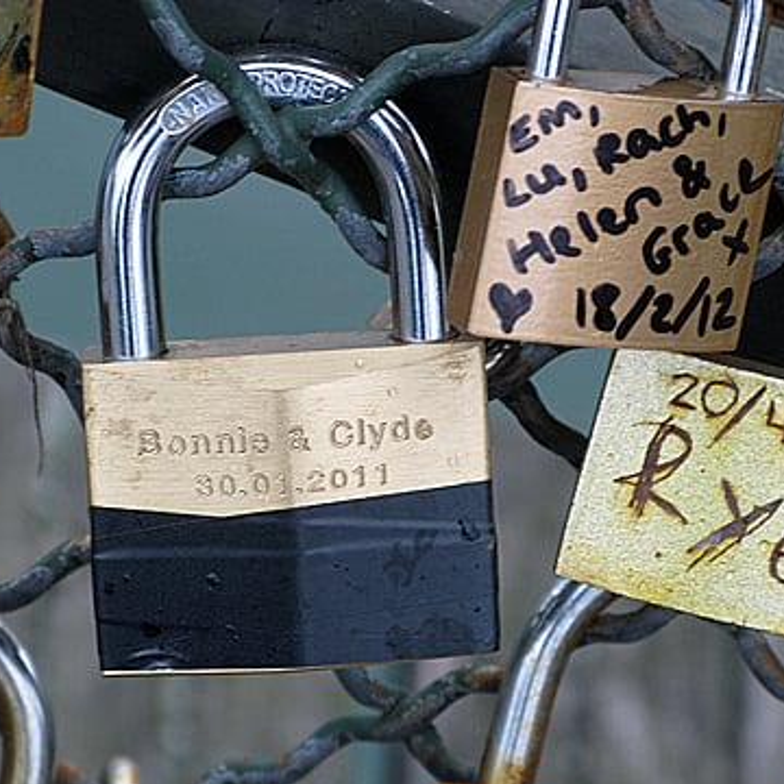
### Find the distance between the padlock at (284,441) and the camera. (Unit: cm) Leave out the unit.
30.7

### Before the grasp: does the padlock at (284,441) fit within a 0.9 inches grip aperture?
no

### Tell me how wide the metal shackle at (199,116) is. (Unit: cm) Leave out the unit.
3.5

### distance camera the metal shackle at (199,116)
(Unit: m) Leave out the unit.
0.304

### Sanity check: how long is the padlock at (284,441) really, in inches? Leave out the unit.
2.5

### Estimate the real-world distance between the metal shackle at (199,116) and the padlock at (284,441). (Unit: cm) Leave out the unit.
3.4

